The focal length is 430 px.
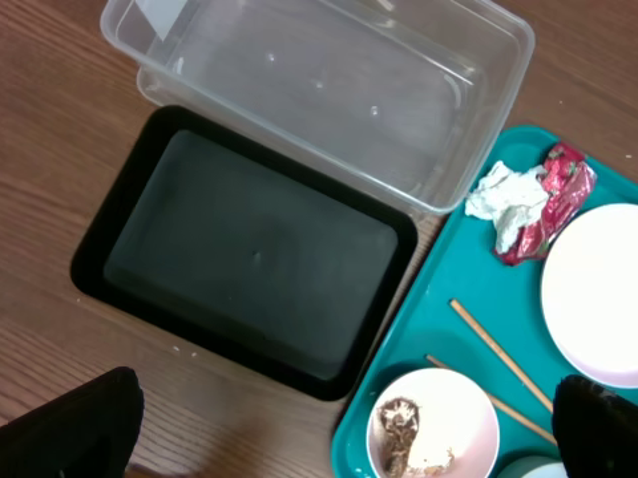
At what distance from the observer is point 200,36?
443 mm

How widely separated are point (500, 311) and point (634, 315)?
146 mm

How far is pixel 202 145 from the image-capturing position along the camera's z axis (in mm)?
434

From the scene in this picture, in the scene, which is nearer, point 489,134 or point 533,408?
point 489,134

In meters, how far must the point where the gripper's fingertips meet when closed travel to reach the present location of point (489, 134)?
0.30

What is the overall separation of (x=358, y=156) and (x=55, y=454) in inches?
15.56

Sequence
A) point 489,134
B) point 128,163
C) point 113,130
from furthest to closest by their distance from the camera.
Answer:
point 113,130
point 128,163
point 489,134

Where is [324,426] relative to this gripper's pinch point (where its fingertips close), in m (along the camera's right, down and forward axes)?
(0.000, 0.147, 0.319)

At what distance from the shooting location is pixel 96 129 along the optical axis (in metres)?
0.43

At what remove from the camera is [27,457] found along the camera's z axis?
6.6 cm

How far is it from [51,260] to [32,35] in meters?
0.22

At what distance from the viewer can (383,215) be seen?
430 mm

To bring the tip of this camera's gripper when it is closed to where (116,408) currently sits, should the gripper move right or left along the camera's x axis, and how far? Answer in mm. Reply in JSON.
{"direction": "left", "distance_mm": 46}

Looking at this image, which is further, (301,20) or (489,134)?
(301,20)

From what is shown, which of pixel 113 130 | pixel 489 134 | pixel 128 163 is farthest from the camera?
pixel 113 130

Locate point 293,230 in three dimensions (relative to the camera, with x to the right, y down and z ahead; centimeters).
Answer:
(-2.5, -0.8, 43.0)

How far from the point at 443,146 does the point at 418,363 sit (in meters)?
0.22

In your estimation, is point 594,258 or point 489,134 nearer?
point 489,134

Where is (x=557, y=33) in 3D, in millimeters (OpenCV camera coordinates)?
(267, -230, 462)

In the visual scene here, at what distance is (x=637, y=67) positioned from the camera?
1.513ft

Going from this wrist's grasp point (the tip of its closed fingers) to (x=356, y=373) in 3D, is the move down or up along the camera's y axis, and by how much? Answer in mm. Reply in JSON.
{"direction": "down", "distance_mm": 95}

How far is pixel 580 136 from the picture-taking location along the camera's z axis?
1.482ft

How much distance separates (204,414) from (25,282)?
0.679 feet

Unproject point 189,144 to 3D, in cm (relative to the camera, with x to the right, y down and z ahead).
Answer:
(-12.6, -9.3, 43.3)

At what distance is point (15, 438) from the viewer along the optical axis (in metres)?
0.07

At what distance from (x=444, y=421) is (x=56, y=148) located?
456 millimetres

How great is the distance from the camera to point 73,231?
0.42 meters
